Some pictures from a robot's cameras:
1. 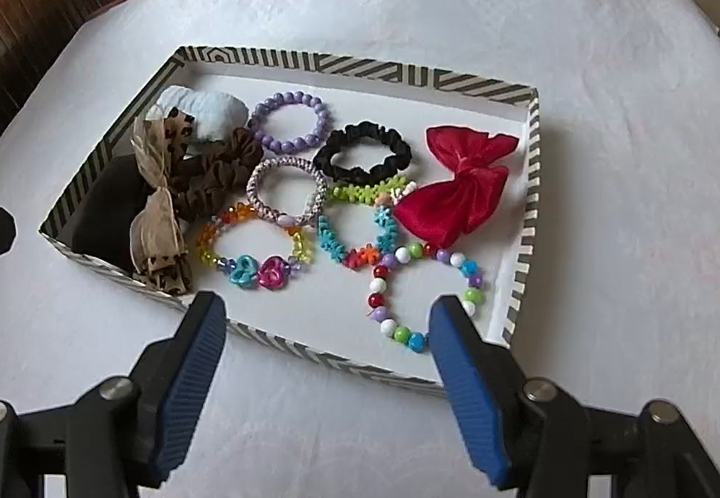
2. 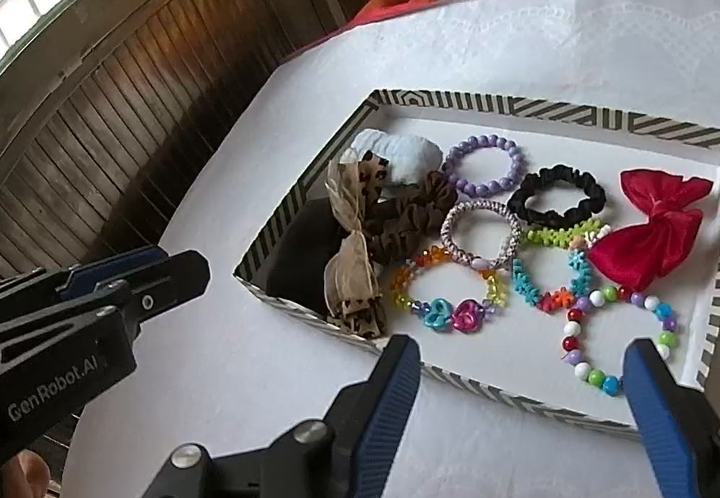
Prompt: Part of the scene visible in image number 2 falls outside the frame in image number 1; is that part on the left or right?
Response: left

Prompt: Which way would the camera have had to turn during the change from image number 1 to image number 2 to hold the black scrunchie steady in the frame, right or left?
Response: right

